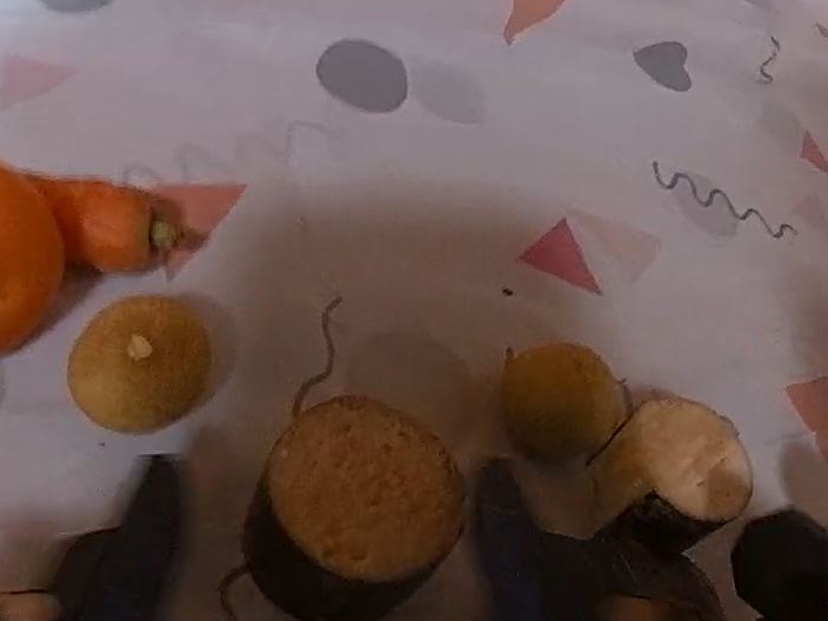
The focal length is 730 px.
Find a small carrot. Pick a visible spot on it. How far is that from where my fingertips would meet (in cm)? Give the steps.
Where the fingertips would meet: pixel (322, 470), depth: about 13.1 cm
Small carrot: pixel (118, 228), depth: about 14.8 cm
Ahead = object depth - fingertip depth = 14.8 - 13.1 = 1.7 cm
Right of the fingertips: about -4.3 cm
Down from the fingertips: about -4.6 cm
Straight-line distance = sqrt(ahead^2 + right^2 + down^2) = sqrt(1.7^2 + (-4.3)^2 + (-4.6)^2) = 6.5 cm
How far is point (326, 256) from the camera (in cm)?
17.8
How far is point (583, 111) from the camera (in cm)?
24.5
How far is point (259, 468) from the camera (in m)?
0.14
